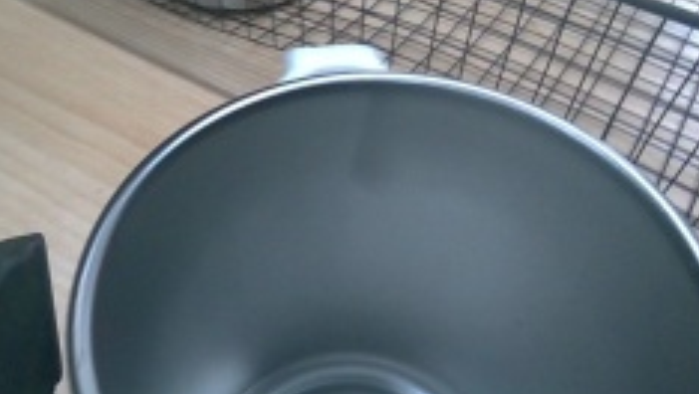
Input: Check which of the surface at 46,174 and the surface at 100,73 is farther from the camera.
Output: surface at 100,73
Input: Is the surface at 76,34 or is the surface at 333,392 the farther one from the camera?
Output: surface at 76,34
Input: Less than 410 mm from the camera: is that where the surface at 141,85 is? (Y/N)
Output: Y
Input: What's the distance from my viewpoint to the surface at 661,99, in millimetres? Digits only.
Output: 274
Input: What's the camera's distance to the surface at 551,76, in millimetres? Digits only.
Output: 282
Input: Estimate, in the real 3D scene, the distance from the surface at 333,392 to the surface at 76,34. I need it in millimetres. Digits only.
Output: 234
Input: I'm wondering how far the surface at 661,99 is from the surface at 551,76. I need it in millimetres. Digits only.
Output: 45
